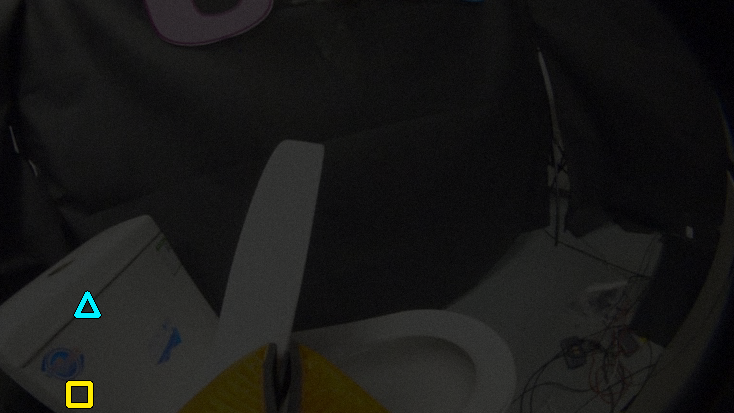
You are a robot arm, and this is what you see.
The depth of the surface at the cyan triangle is 8 inches.
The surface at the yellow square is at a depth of 6 inches.
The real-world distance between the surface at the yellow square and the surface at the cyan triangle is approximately 4 inches.
